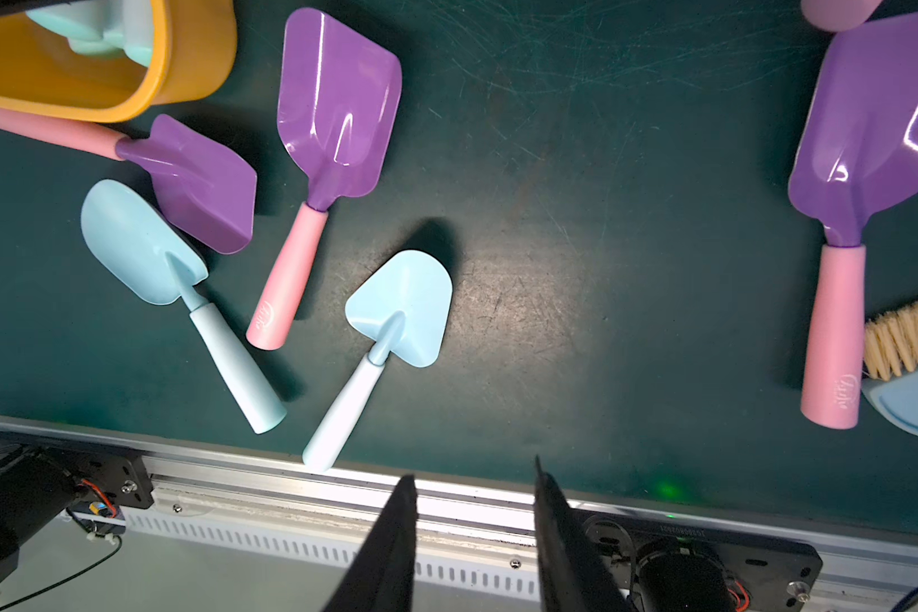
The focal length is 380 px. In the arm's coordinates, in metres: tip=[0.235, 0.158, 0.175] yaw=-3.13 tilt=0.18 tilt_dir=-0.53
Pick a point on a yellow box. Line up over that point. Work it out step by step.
Yellow box: at (52, 75)
Where the gripper would land: (510, 272)
Gap right in the image ≈ -0.254 m
Gap up in the image ≈ 0.107 m
Image right, in the arm's axes = (cos(yaw), sin(yaw)) = (cos(-3.13), sin(-3.13)) = (-1.000, -0.012)
Image up, in the arm's axes = (-sin(yaw), cos(yaw)) = (0.012, -1.000)
Move = gap right * image right + gap up * image up = -0.254 * (-1.000, -0.012) + 0.107 * (0.012, -1.000) = (0.255, -0.104) m
Target = tip + move = (0.235, 0.158) + (0.255, -0.104) = (0.490, 0.054) m
Distance to move = sqrt(0.255^2 + (-0.104)^2) = 0.275 m
Lined up to begin with (within 0.02 m)? 0.275 >= 0.02, so no
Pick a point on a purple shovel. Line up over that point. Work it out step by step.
Purple shovel: at (904, 72)
Where the gripper would land: (510, 272)
Gap right in the image ≈ 0.180 m
Gap up in the image ≈ 0.106 m
Image right, in the arm's axes = (cos(yaw), sin(yaw)) = (cos(-3.13), sin(-3.13)) = (-1.000, -0.012)
Image up, in the arm's axes = (-sin(yaw), cos(yaw)) = (0.012, -1.000)
Move = gap right * image right + gap up * image up = 0.180 * (-1.000, -0.012) + 0.106 * (0.012, -1.000) = (-0.179, -0.108) m
Target = tip + move = (0.235, 0.158) + (-0.179, -0.108) = (0.056, 0.050) m
Distance to move = sqrt((-0.179)^2 + (-0.108)^2) = 0.209 m
Lined up to begin with (within 0.02 m)? 0.209 >= 0.02, so no
